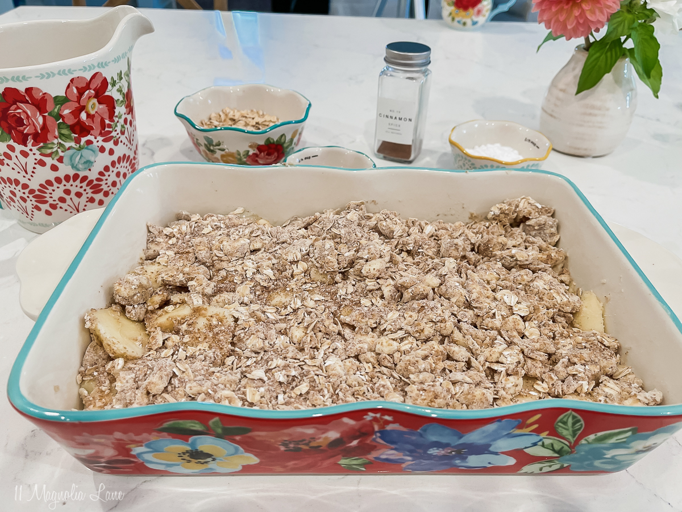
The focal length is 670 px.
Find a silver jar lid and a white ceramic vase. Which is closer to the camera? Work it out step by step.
Silver jar lid: at (408, 54), depth ≈ 54.2 cm
White ceramic vase: at (589, 108), depth ≈ 59.9 cm
Compare the depths: 54.2 < 59.9
Answer: silver jar lid
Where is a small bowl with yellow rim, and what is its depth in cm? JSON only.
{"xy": [497, 145], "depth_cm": 59.3}
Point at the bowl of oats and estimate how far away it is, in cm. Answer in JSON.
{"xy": [244, 123], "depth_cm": 58.7}
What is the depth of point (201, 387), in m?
0.366
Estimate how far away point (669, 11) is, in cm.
53.0
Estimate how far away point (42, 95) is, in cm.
43.6
